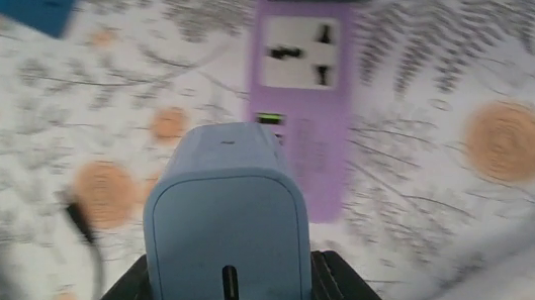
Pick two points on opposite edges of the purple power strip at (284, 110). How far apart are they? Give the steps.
Real size ~ 4.7 cm
Edge pixels: (248, 109), (350, 114)
Apparent size = sqrt((350 - 248)**2 + (114 - 109)**2) = 102 px
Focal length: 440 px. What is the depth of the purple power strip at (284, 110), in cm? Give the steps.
Distance from the camera = focal length * real size / apparent size = 440 * 4.7 / 102 = 20.3 cm
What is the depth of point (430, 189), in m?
0.217
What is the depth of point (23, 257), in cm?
25.4
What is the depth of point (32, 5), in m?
0.225
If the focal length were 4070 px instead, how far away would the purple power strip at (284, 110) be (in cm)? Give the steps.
Distance from the camera = focal length * real size / apparent size = 4070 * 4.7 / 102 = 187.5 cm
